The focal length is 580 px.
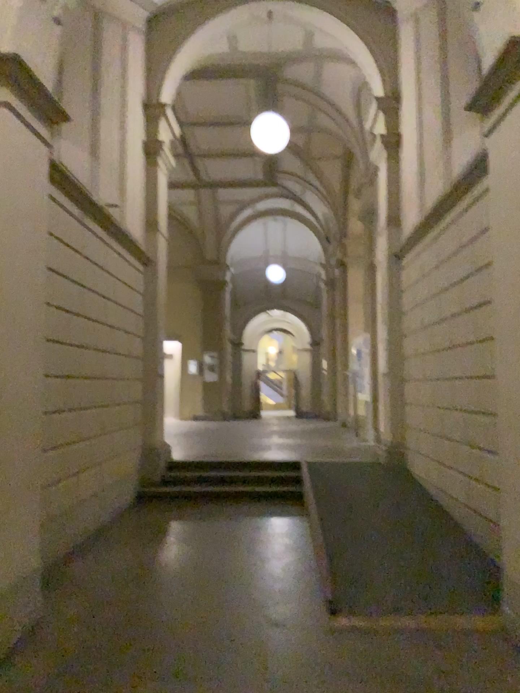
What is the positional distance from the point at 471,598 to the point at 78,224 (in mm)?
4047

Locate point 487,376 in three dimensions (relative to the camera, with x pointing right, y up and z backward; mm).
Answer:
(1777, -290, -4496)

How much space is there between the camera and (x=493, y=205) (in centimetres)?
340

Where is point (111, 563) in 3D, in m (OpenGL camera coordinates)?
(-1.13, -1.72, -4.43)

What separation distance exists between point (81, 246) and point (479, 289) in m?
3.28

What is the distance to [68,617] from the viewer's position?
11.2 ft

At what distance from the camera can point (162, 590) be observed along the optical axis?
3.86 m

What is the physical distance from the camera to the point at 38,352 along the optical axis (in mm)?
3287

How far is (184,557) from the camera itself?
14.9ft

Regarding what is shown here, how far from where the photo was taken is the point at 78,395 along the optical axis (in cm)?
482

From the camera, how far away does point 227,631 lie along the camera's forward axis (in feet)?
10.7

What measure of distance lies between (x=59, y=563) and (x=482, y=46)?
4567 mm

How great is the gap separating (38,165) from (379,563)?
3.51 m

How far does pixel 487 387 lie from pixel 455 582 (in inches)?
57.5

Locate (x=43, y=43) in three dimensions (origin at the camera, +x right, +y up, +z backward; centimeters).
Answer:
(-124, 171, -334)

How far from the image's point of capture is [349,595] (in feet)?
12.1

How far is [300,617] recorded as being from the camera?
3.43m
